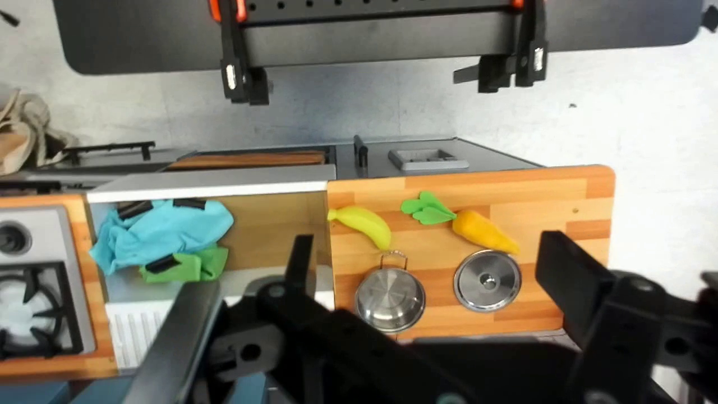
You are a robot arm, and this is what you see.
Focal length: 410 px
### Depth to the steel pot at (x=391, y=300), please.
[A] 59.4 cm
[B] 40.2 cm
A

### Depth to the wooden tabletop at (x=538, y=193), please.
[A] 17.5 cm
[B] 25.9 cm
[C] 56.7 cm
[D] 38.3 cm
C

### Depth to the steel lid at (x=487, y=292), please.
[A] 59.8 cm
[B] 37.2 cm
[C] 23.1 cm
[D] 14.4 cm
A

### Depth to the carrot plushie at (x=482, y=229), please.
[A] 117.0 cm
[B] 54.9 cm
B

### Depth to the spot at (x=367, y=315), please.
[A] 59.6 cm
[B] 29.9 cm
A

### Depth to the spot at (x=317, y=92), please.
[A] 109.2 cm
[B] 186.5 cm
A

